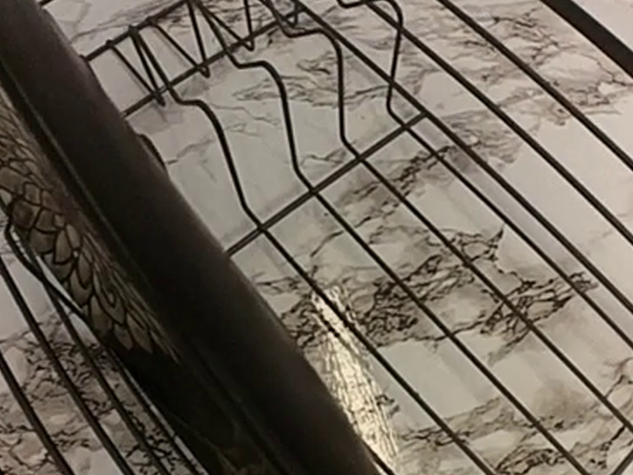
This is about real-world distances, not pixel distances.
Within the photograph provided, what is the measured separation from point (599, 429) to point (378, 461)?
107mm

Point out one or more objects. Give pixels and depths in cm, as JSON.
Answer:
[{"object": "black square plate", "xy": [130, 250], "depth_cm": 7.2}]

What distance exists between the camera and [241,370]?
0.073 m

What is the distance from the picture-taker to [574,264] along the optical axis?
0.921 ft

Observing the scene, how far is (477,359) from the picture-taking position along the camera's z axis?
259 mm

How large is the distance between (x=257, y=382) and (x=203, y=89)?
0.917 feet

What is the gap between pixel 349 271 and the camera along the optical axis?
28.0cm

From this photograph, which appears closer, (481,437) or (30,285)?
(481,437)

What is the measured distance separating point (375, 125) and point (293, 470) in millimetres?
261

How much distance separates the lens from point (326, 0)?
35.8cm

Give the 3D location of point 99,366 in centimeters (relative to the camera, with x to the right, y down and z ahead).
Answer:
(-10.3, 5.9, 26.0)

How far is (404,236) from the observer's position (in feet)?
0.943

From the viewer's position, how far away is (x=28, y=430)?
0.811ft

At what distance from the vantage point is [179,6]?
35.6 centimetres

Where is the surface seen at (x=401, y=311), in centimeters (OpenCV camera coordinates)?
(4.0, 3.5, 27.1)

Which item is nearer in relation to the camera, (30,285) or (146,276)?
(146,276)

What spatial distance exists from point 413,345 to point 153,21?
10.03 inches

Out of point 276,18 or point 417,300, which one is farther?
point 276,18
